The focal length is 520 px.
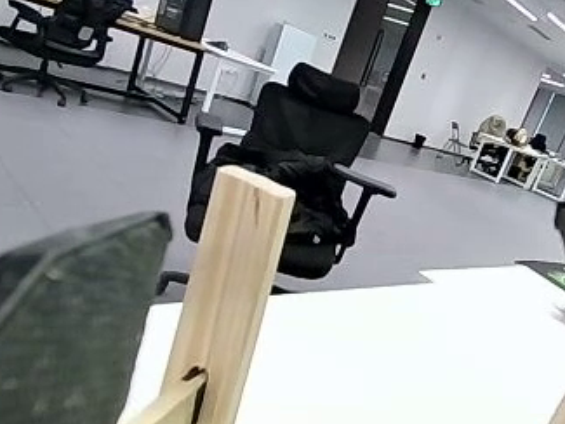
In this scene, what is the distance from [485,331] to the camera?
801mm

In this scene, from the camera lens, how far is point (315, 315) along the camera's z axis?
658 mm

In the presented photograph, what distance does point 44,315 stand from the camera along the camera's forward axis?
68 millimetres

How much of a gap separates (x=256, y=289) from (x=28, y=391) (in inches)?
4.25

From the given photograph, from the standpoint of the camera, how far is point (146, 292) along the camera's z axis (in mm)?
94

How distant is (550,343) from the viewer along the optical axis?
0.84m

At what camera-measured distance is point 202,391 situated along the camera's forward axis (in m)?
0.18

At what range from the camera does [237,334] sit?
0.18 m

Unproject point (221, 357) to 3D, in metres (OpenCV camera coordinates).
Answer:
(-0.020, 0.048, 0.179)

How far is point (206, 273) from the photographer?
0.582 feet

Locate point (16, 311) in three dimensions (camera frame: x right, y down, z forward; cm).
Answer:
(-3.0, 1.1, 6.4)

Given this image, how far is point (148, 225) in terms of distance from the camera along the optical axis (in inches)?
3.65

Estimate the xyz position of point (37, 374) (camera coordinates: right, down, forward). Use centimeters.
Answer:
(-3.0, 2.0, 6.8)
